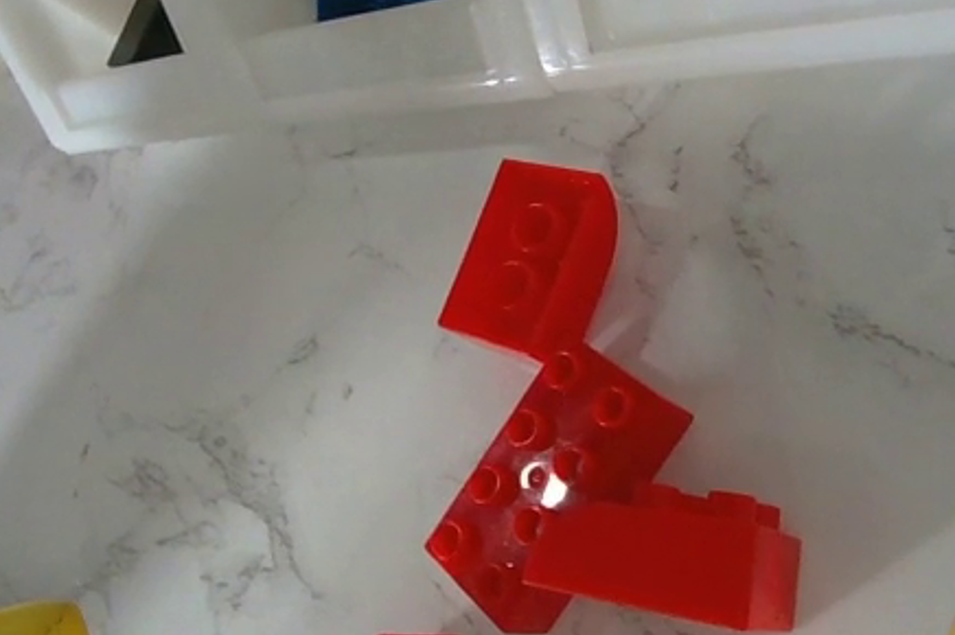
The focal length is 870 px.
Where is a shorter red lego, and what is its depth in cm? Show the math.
Pixel: (715, 559)
Endpoints: (545, 522), (797, 574)
Size in the image = √((797 - 545)² + (574 - 522)²) = 257 px
True size ≈ 5.1 cm
Distance = focal length × true size / size in the image = 870 × 5.1 / 257 = 17.3 cm
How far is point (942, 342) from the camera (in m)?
0.178
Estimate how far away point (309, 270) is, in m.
0.292
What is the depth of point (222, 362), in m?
0.303
